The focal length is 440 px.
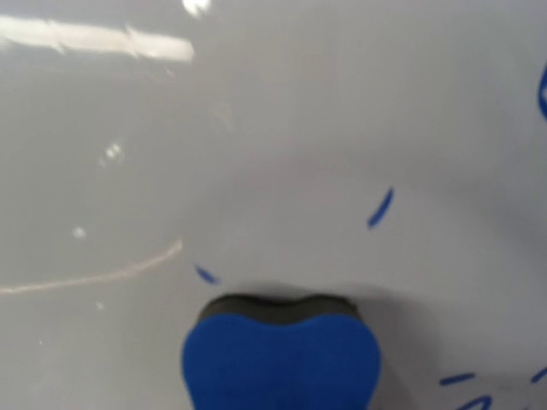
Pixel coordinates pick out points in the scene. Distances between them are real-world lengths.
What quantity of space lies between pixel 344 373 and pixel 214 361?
0.084 ft

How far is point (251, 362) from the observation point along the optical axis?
0.082 metres

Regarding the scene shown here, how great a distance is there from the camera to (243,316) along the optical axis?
83mm

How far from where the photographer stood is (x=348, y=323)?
0.083 meters

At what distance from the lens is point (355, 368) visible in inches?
3.23

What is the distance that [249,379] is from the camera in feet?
0.269

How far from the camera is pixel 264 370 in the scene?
0.269 ft

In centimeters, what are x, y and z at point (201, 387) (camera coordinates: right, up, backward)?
(-1.3, -3.6, -8.2)

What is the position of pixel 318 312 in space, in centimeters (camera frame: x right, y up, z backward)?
(1.0, -2.2, -8.6)

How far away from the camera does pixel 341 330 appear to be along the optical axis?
0.082m

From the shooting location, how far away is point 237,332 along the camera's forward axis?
8.2 centimetres

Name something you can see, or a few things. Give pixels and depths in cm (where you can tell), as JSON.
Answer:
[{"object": "eraser", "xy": [281, 359], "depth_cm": 8.2}, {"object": "whiteboard", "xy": [256, 129]}]

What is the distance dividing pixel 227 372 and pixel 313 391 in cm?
1.7
